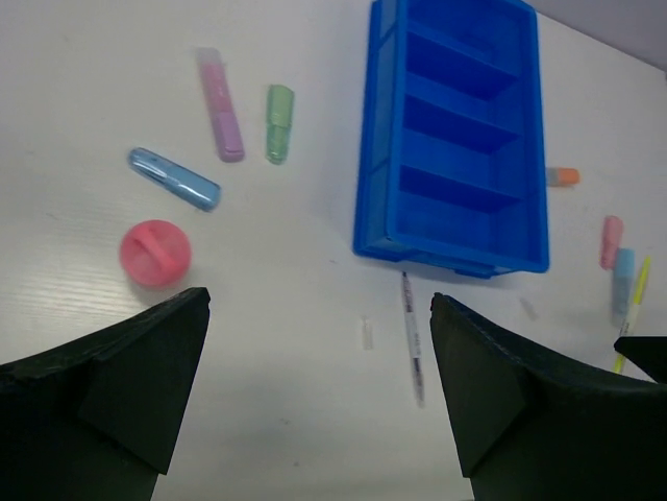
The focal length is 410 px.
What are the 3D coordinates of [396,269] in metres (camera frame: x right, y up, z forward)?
(0.069, -0.017, 0.453)

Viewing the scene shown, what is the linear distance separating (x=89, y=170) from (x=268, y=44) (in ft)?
0.755

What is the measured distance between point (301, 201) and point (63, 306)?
23.0 cm

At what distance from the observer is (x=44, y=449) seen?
6.8cm

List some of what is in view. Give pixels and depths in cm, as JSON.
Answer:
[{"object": "grey pen", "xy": [411, 334], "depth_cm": 44.3}]

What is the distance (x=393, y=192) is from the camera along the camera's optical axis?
36.9 centimetres

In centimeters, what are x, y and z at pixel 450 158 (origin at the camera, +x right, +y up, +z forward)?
(14.6, 11.9, 50.8)

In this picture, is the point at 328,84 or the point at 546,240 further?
the point at 328,84

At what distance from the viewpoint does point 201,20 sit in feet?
1.376

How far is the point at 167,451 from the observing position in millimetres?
116

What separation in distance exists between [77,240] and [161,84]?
0.168m

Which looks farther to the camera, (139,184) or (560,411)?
(139,184)

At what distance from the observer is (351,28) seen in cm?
49.4

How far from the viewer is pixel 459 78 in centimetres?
51.5

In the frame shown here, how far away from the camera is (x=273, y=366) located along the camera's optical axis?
381 mm

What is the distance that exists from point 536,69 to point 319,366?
1.403ft

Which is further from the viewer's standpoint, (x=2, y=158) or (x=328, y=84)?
(x=328, y=84)

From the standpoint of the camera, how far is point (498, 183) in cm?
50.7
